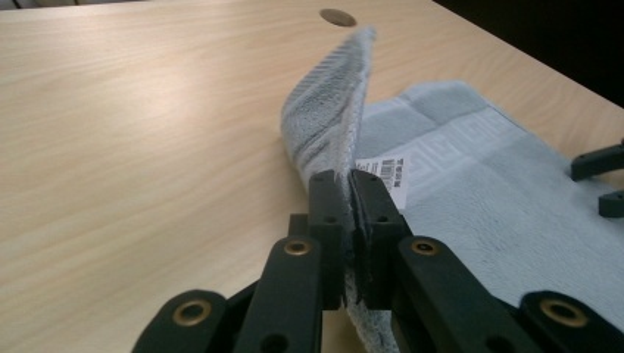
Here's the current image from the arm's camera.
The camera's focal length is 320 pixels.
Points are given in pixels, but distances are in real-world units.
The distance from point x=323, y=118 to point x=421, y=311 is 13 cm.
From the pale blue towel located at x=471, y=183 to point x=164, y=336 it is 25 cm.
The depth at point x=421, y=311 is 6 cm.
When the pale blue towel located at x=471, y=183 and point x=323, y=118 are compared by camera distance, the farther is the pale blue towel located at x=471, y=183.
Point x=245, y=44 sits 31 cm from the camera.
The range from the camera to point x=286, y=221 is 19 cm.
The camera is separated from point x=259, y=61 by 30 cm.
